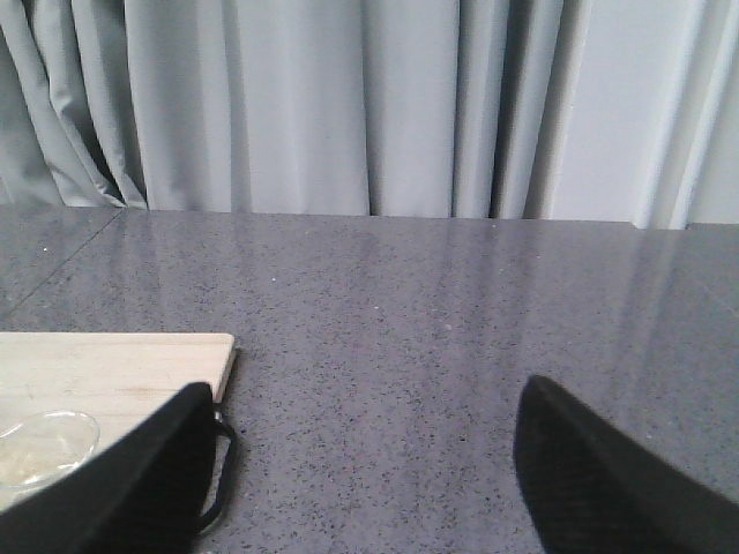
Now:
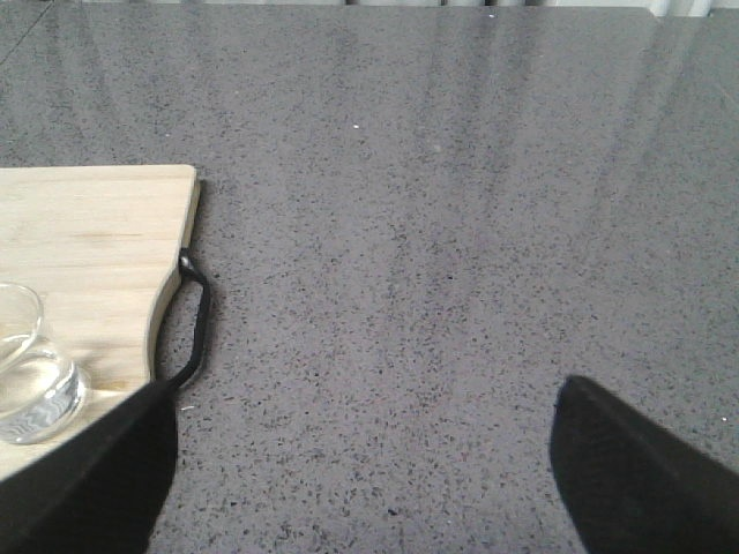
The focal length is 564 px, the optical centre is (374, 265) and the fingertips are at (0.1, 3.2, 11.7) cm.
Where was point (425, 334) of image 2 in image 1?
[439, 491]
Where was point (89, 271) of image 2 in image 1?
[131, 420]
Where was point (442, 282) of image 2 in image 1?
[455, 443]
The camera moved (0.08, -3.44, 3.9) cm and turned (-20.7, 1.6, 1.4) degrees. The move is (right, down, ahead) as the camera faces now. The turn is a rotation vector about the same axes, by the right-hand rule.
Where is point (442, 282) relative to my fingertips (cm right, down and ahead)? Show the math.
In image 1: (455, 443)
Lens distortion: small
Corrected for the turn = (455, 443) rotated by (20.7, -1.6, -1.4) degrees = (437, 232)
Disparity in y = 232 − 282 = -50 px
Pixels from centre = 232 − 265 = -33 px
Depth = (focal length × move down − pixels from centre × move ahead) / disparity = (564 × (-3.44) − (-33) × 3.9) / (-50) = (-1940.16 − (-128.7)) / (-50) = -1811.46 / (-50) = 36.2 cm
Right of the camera = (x − centre x) × depth / focal length = (442 − 374) × 36.2 / 564 = 4.4 cm
Down from the camera = (y − centre y) × depth / focal length = (282 − 265) × 36.2 / 564 = 1.1 cm
Offset = (right, down, depth) − fingertips = (4.4, 1.1, 36.2) − (0.1, 3.2, 11.7) = (4.3, -2.1, 24.5) cm
Would the fingertips close on that exact spot? no
